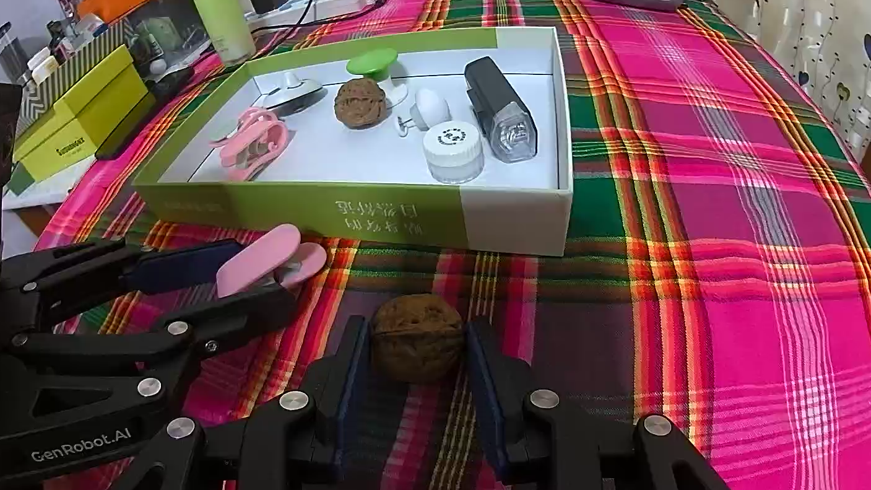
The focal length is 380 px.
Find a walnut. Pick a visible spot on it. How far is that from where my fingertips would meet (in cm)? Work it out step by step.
Where the fingertips would meet: pixel (417, 336), depth ≈ 12.9 cm
Walnut: pixel (416, 336), depth ≈ 10.9 cm
Forward = object depth − fingertip depth = 10.9 − 12.9 = -2.0 cm
Right of the fingertips ≈ 0.0 cm
Down from the fingertips ≈ -0.6 cm
Straight-line distance = √(forward² + right² + down²) = √((-2.0)² + 0.0² + (-0.6)²) = 2.1 cm
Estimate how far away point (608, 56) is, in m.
0.23
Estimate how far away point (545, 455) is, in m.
0.06
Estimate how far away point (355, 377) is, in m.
0.09
